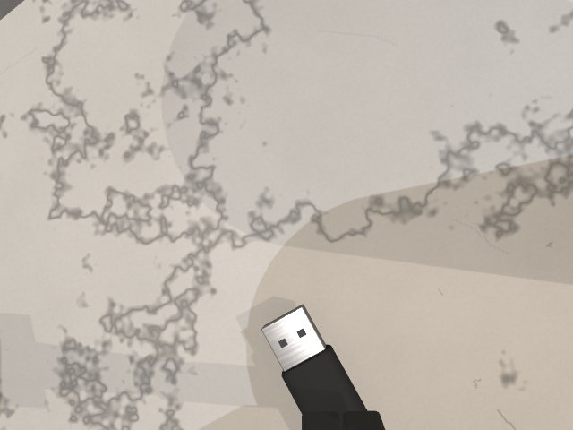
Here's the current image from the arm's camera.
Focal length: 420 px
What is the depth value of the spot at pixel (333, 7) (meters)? 0.114
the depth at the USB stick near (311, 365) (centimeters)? 10.1
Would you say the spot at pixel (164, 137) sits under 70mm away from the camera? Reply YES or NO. NO
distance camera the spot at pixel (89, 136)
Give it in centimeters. 12.1
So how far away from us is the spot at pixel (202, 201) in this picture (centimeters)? 11.6
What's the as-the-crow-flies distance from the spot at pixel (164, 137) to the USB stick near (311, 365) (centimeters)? 7.3
